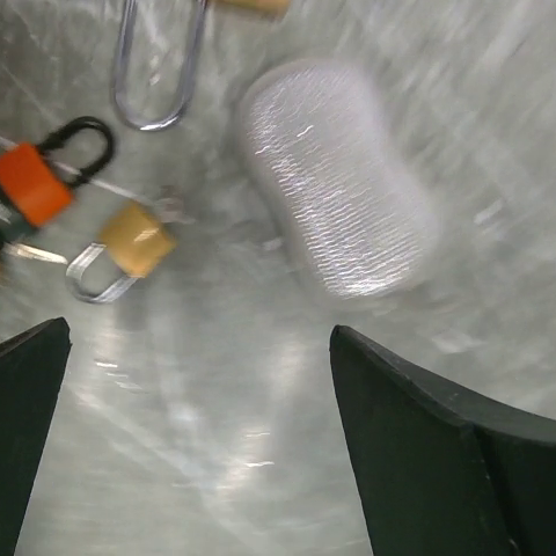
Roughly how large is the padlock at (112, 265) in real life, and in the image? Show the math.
Physical span ≈ 6.9 cm
Opposite edges: (81, 300), (156, 218)
Span in pixels = sqrt((156 - 81)^2 + (300 - 218)^2) = 111 px
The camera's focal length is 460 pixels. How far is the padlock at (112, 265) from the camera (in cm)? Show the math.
Depth = focal length * physical span / span in pixels = 460 * 6.9 / 111 = 28.6 cm
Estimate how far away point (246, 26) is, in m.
0.27
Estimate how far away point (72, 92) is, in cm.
26.6
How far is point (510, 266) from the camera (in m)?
0.29
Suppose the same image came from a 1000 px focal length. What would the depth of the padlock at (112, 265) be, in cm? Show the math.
Depth = focal length * physical span / span in pixels = 1000 * 6.9 / 111 = 62.2 cm
